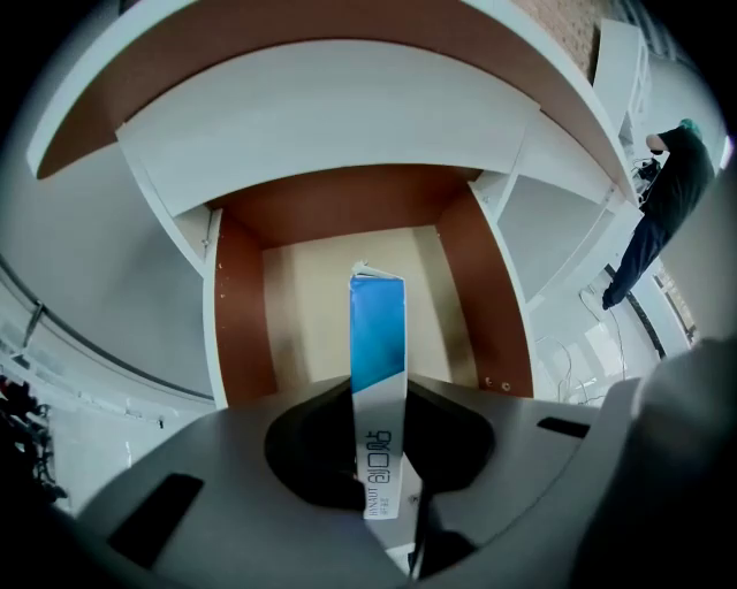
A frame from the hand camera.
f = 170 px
Question: depth from camera for the slim blue-and-white box at (x=378, y=334)
A rough figure will do.
Answer: Estimated at 8 cm.

Question: Based on this photo, what's the distance between the spot at pixel (x=400, y=132) and the spot at pixel (x=519, y=330)? A rough figure will do.
Answer: Just about 20 cm.

Question: I need to know: is the spot at pixel (x=403, y=230) nearer the camera than the open drawer at (x=237, y=311) is? True or false?
Answer: False

Question: Estimate the distance from the camera to the spot at pixel (x=412, y=321). A rough figure will do.
Answer: That's 23 cm.

Question: What's the spatial distance between the spot at pixel (x=412, y=321) and the slim blue-and-white box at (x=378, y=334)? A rough figure will do.
Answer: It's about 17 cm.

Question: Relative to the spot at pixel (x=400, y=132), how far back does the spot at pixel (x=341, y=269) sit? A rough figure will do.
Answer: 15 cm, approximately.

Question: Is the spot at pixel (x=428, y=260) out past 15 cm from the camera? True or false?
Answer: True

Question: Tell me if the spot at pixel (x=454, y=203) is farther away than the spot at pixel (x=519, y=330). True or false?
Answer: True

